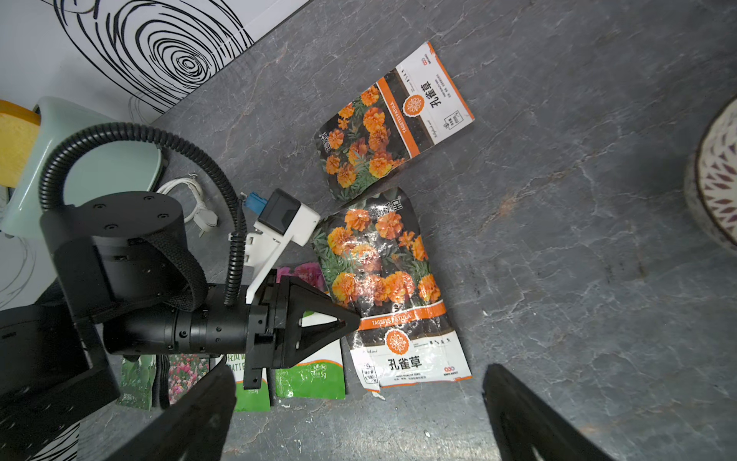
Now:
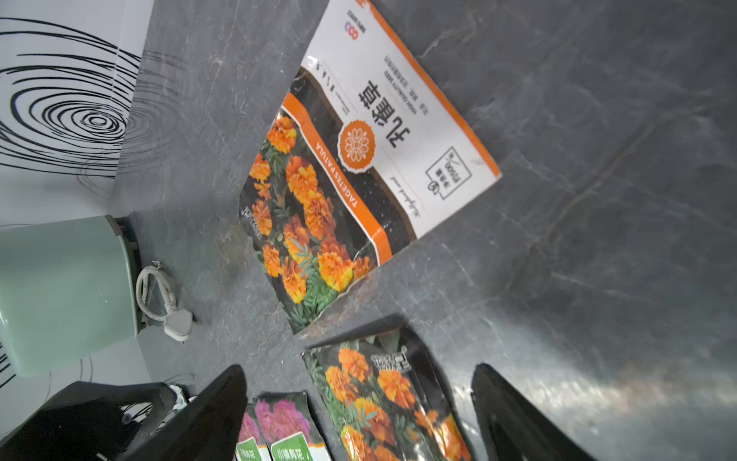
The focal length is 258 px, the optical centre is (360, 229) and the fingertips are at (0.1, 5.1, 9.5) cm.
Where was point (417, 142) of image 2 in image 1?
[443, 107]
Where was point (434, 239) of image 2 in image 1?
[440, 149]
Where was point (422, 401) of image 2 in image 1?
[405, 228]
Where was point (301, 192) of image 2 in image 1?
[371, 126]
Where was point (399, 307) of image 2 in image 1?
[414, 184]
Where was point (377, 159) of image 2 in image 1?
[422, 112]
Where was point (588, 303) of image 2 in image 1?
[496, 171]
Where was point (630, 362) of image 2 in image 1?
[507, 193]
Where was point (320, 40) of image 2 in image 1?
[406, 62]
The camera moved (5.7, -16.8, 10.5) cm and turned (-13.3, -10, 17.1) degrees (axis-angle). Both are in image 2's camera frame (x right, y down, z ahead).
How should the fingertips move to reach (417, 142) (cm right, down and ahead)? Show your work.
In image 1: (443, 107)
Lens distortion: small, but non-square pixels can throw off triangulation
Depth by eye ≈ 11.6 cm
Right of the camera ≈ 2.5 cm
Down from the camera ≈ -3.7 cm
Offset = (right, down, depth) - fingertips = (2.5, -3.7, 11.6) - (0.1, 5.1, 9.5) = (2.4, -8.8, 2.1) cm
Would the fingertips close on that exact spot? no
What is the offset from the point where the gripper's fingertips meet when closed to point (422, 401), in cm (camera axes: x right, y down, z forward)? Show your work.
In image 1: (405, 228)
Lens distortion: small
Corrected for the turn = (405, 228) rotated by (13.3, 10, -17.1) degrees = (443, 145)
Disparity in y = 145 - 401 = -256 px
Pixels from centre = 145 - 229 = -84 px
Depth = (focal length * move down - pixels from centre * move ahead) / disparity = (258 * (-16.8) - (-84) * 10.5) / (-256) = (-4334.4 - (-882)) / (-256) = -3452.4 / (-256) = 13.5 cm
Right of the camera ≈ 3.2 cm
Down from the camera ≈ 8.4 cm
Offset = (right, down, depth) - fingertips = (3.2, 8.4, 13.5) - (0.1, 5.1, 9.5) = (3.1, 3.3, 4.0) cm
Would the fingertips close on that exact spot? no
